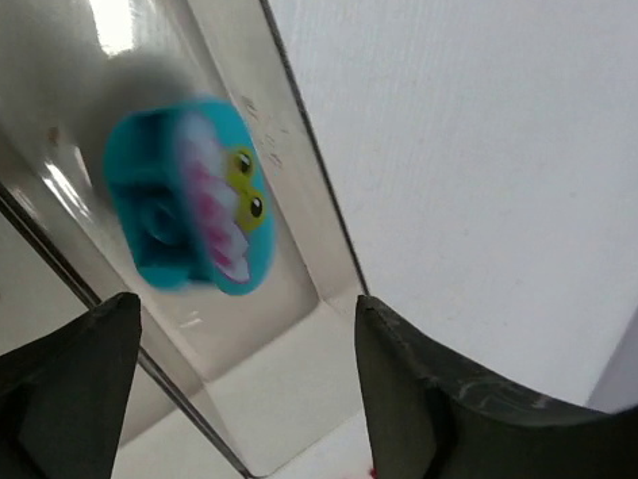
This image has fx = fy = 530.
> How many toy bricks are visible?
There is one toy brick visible.
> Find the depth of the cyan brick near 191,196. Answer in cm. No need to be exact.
Roughly 16 centimeters
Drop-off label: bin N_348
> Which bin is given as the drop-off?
The drop-off is bin N_348.
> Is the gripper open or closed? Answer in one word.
Open
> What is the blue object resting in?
It is resting in a pale, shiny container with raised sides.
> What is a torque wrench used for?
A torque wrench is used to tighten bolts or nuts to a set torque.
